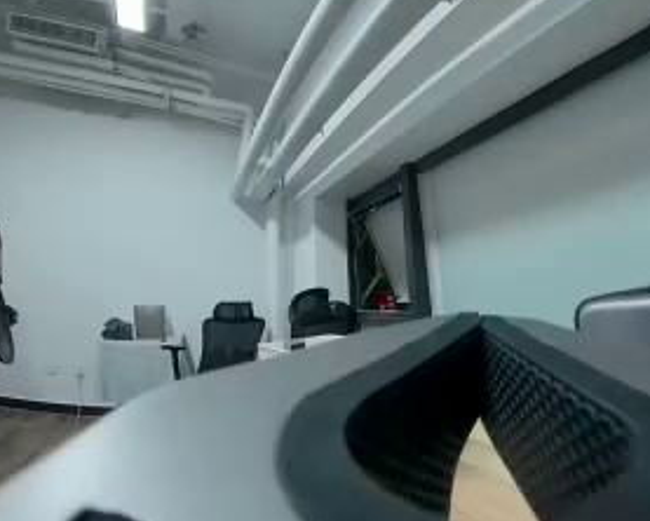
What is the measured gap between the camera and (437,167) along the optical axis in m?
1.875

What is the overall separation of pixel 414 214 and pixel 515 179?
741 millimetres

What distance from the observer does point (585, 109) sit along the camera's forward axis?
3.104ft

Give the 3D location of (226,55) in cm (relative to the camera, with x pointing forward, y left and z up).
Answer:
(322.6, 107.7, 186.3)

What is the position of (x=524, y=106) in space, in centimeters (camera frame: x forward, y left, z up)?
(117.6, -77.7, 60.4)

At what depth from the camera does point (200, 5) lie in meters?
2.609

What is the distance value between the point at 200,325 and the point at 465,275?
2596 millimetres

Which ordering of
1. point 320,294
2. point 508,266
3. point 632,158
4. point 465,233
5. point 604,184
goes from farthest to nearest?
point 320,294, point 465,233, point 508,266, point 604,184, point 632,158

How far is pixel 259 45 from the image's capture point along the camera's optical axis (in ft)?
9.964

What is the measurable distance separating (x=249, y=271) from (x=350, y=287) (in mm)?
1216

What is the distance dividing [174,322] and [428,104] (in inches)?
117.17

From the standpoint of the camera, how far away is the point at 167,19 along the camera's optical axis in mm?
2804

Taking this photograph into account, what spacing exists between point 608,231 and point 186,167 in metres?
3.571

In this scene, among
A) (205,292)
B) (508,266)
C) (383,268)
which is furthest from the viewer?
(205,292)

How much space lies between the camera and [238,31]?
288.0 cm

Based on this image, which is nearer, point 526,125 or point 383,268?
point 526,125

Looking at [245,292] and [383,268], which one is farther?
[245,292]

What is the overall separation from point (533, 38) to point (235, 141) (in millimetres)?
3371

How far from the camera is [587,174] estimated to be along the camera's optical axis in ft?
3.222

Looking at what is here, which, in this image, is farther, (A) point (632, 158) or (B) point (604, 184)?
(B) point (604, 184)

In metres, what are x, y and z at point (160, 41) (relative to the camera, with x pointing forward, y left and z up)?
(3.075, 1.700, 1.874)

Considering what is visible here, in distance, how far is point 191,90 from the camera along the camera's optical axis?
3217 mm

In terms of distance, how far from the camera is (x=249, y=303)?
10.813 feet
